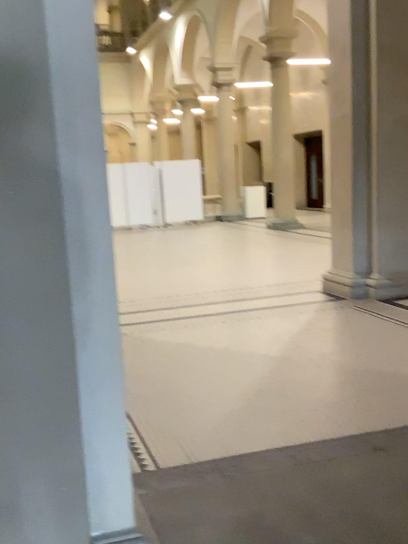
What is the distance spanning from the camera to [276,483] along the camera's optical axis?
331 centimetres

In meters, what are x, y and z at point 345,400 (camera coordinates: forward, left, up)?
(4.38, -0.92, -0.84)

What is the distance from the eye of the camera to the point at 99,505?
236 cm

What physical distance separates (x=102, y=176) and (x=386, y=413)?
2657mm

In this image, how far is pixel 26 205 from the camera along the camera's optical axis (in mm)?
2041

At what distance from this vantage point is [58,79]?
2.12 metres

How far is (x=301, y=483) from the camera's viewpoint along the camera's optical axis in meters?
3.30

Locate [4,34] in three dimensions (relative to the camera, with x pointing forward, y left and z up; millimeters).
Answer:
(1958, 581, 691)

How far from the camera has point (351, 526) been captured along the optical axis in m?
2.87

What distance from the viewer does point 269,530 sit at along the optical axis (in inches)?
113

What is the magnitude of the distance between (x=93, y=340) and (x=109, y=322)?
10 cm

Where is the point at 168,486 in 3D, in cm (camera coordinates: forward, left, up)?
(333, 18, -107)

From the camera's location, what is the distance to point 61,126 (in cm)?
216

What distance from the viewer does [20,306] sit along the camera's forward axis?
6.80 ft
